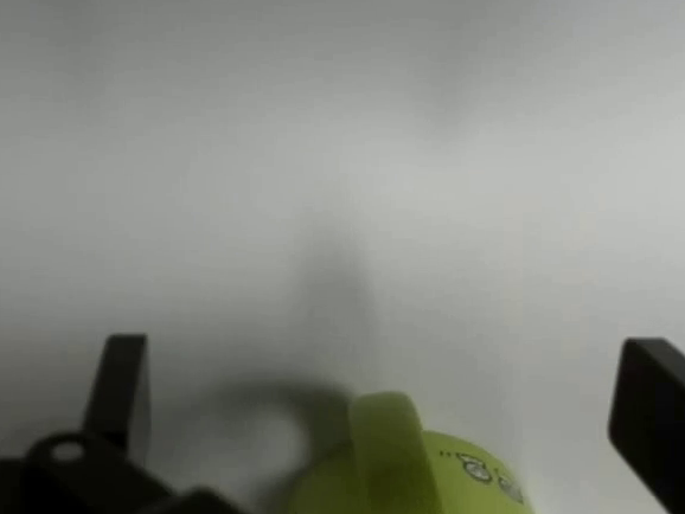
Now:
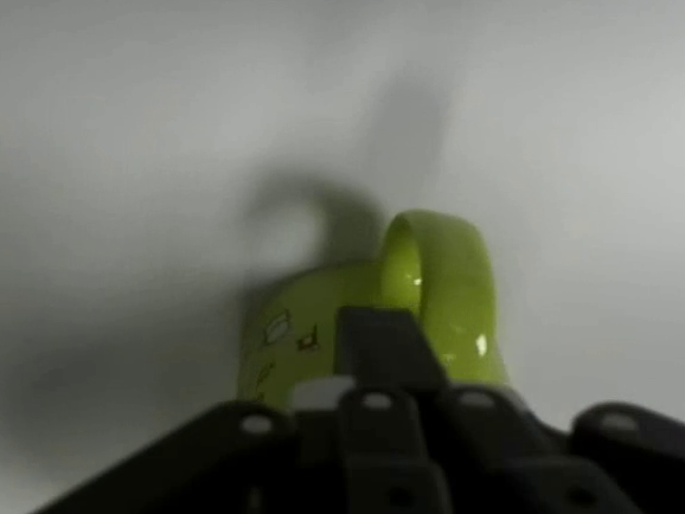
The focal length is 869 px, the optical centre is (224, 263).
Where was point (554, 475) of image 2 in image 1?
on the gripper
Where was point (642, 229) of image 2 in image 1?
[596, 321]
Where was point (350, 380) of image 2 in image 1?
on the gripper
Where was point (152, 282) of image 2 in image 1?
out of view
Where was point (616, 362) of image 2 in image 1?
hidden
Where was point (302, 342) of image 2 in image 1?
out of view
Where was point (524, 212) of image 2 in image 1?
[476, 345]
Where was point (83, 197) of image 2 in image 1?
hidden
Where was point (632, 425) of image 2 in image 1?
on the gripper
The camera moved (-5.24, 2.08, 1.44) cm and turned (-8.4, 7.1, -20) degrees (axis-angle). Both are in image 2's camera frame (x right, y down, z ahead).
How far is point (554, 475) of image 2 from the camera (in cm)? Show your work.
In image 1: it moves with the camera, so can't triangulate
Estimated depth ≈ 10.2 cm
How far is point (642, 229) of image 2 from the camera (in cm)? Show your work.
In image 1: (596, 321)
Lens distortion: small
Without the rotation = (596, 321) rotated by (8.4, -7.1, 20) degrees = (456, 296)
Shift in x = 456 − 642 = -186 px
Pixels from centre = 456 − 224 = 232 px
Depth = (focal length × move right − pixels from centre × move ahead) ÷ shift = (869 × (-5.24) − 232 × 1.44) ÷ (-186) = (-4553.56 − 334.08) ÷ (-186) = -4887.64 ÷ (-186) = 26.3 cm
